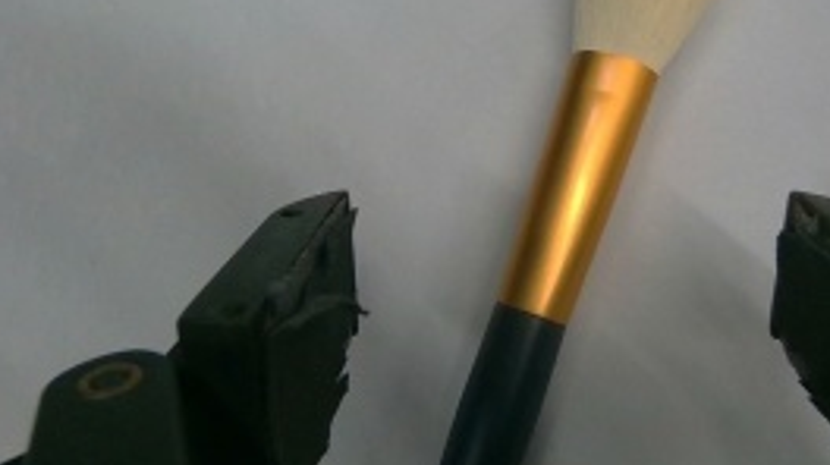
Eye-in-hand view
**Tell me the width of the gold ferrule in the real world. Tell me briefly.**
About 1.3 centimeters.

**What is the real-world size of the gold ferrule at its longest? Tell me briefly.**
around 4.5 centimeters

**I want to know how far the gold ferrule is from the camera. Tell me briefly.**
11.7 centimeters or so.

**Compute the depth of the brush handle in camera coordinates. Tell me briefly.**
It's about 11.0 centimeters away.

